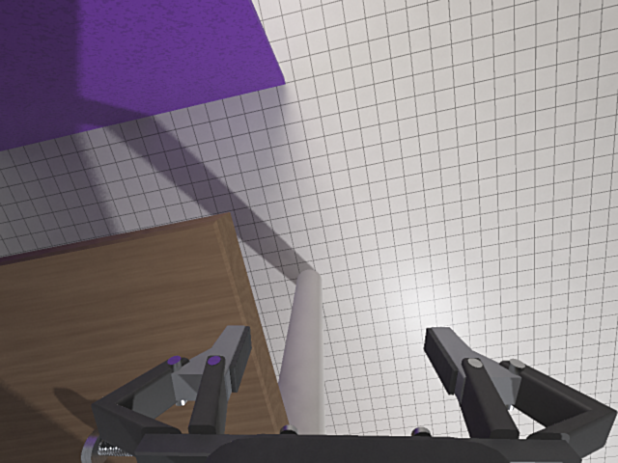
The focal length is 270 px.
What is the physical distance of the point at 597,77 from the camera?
0.777m

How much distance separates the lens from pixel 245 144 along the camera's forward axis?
2.820 ft

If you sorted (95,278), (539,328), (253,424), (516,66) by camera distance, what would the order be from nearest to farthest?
(95,278) < (253,424) < (516,66) < (539,328)

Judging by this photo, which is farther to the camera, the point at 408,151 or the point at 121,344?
the point at 408,151

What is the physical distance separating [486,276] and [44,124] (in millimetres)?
1413

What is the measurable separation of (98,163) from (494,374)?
1.135 meters

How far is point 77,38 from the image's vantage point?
0.388m

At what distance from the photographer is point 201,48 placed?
0.492 m

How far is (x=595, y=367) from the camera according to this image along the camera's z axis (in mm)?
1021

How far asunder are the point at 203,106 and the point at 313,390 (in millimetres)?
826

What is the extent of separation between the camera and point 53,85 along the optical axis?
0.515 meters

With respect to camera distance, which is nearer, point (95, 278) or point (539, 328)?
point (95, 278)

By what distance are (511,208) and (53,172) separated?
1.516 m

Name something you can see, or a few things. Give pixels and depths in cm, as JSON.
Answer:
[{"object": "bolt", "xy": [98, 449], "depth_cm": 18.9}]

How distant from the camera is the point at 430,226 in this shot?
2.971ft

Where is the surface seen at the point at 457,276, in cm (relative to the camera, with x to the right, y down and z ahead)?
(51.8, 15.7, 94.8)

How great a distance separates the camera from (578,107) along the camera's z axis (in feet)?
2.620

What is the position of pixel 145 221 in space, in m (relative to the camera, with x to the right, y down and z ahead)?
(-0.566, -0.035, 0.938)
